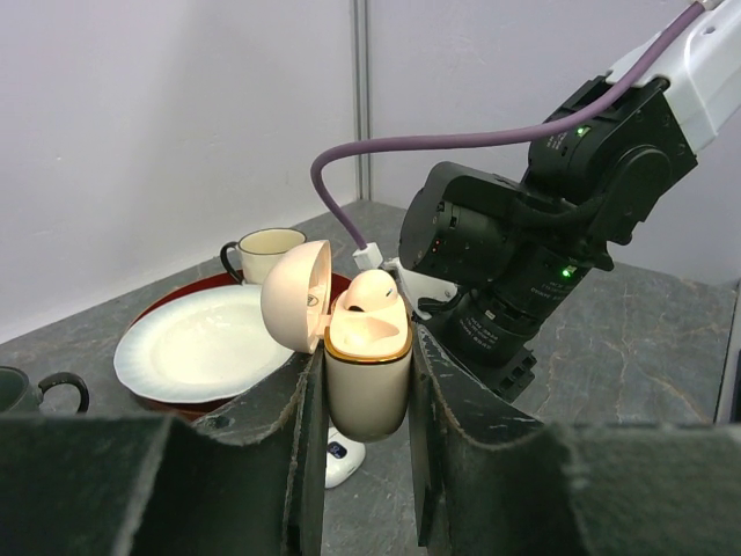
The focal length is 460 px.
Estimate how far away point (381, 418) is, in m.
0.110
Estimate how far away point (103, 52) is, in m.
0.583
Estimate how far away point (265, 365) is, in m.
0.477
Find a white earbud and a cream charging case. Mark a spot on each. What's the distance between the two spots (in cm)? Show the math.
White earbud: pixel (372, 292), depth ≈ 12.9 cm
Cream charging case: pixel (366, 338), depth ≈ 11.4 cm
Gap across the image ≈ 1.1 cm
Depth gap = 12.9 − 11.4 = 1.5 cm
Distance = √(gap across the image² + depth gap²) = √(1.1² + 1.5²) = 1.9 cm
